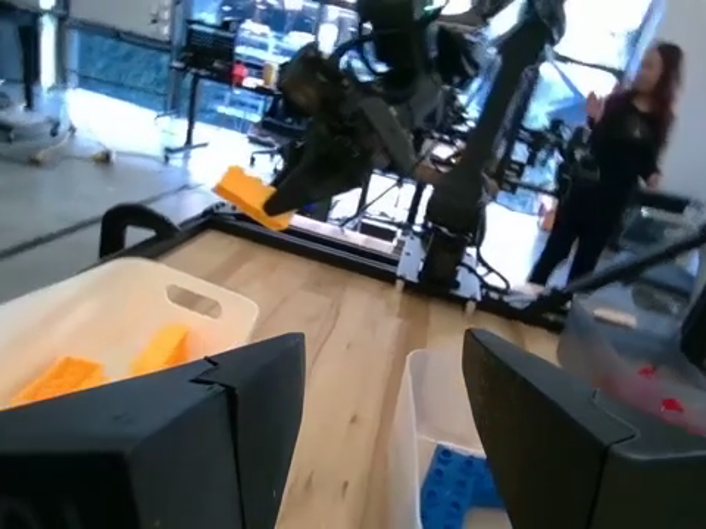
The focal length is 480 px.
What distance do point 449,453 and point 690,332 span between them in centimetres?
50.3

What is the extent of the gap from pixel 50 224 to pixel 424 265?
8.161ft

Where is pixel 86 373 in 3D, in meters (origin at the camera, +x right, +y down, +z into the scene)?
(-0.202, 0.083, 0.351)

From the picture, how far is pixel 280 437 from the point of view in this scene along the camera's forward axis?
3.20 inches

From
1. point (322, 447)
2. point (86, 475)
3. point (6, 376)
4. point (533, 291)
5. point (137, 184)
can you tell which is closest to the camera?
point (86, 475)

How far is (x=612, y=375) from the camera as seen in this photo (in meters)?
0.493

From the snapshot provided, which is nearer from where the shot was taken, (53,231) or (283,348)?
(283,348)

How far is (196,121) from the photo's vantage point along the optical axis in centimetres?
443.3

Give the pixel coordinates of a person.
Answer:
(615, 169)

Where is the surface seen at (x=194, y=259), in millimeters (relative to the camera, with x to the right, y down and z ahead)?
(-213, -7, 634)

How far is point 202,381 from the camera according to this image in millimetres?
69

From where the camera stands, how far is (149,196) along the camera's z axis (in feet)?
10.573

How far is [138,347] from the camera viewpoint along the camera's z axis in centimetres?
42.1

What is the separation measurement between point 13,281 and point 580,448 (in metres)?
2.373

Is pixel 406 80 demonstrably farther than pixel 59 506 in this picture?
Yes

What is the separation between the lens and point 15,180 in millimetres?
2930

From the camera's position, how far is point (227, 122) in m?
4.395

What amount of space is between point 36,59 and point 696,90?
5.582 m
